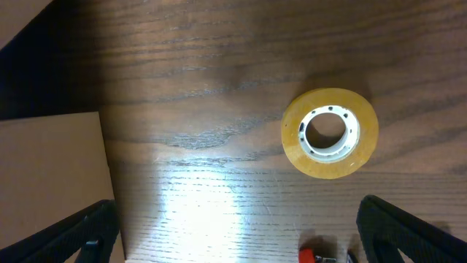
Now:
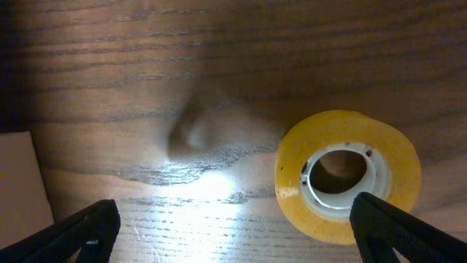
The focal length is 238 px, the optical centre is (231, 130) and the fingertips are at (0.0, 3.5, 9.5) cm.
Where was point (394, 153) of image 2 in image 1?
[360, 111]
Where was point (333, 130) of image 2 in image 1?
[319, 97]
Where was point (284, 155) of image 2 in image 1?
[286, 117]
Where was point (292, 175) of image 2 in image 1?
[293, 129]
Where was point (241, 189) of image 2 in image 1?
[257, 149]
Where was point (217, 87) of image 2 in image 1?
[239, 74]
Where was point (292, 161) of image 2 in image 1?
[292, 120]
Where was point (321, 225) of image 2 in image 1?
[314, 165]
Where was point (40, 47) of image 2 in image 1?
[111, 50]
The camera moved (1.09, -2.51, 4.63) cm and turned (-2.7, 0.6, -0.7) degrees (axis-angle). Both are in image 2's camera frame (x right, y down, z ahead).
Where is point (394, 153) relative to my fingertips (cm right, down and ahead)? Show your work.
Same point in image 1: (360, 111)
Lens distortion: small
Corrected for the turn = (360, 111) rotated by (2.7, -0.6, 0.7) degrees = (358, 101)
Parallax in y = 101 - 153 = -52 px
Pixels from centre = 101 - 130 = -29 px
Depth = (focal length · move down - pixels from centre · move ahead) / parallax = (238 · (-2.51) - (-29) · 4.63) / (-52) = (-597.38 - (-134.27)) / (-52) = -463.11 / (-52) = 8.9 cm
Right of the camera = (x - centre x) · depth / focal length = (394 - 231) · 8.9 / 238 = 6.1 cm
Down from the camera = (y - centre y) · depth / focal length = (153 - 130) · 8.9 / 238 = 0.9 cm
Offset = (right, down, depth) - fingertips = (6.1, 0.9, 8.9) - (0.0, 3.5, 9.5) = (6.1, -2.6, -0.6) cm
Between the fingers? no
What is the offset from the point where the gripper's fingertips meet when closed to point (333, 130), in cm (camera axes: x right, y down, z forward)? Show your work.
Same point in image 1: (319, 97)
Lens distortion: small
Corrected for the turn = (319, 97) rotated by (2.7, -0.6, 0.7) degrees = (317, 87)
Parallax in y = 87 - 130 = -43 px
Pixels from centre = 87 - 130 = -43 px
Depth = (focal length · move down - pixels from centre · move ahead) / parallax = (238 · (-2.51) - (-43) · 4.63) / (-43) = (-597.38 - (-199.09)) / (-43) = -398.29 / (-43) = 9.3 cm
Right of the camera = (x - centre x) · depth / focal length = (333 - 231) · 9.3 / 238 = 4.0 cm
Down from the camera = (y - centre y) · depth / focal length = (130 - 130) · 9.3 / 238 = 0.0 cm
Offset = (right, down, depth) - fingertips = (4.0, 0.0, 9.3) - (0.0, 3.5, 9.5) = (4.0, -3.5, -0.2) cm
Between the fingers? no
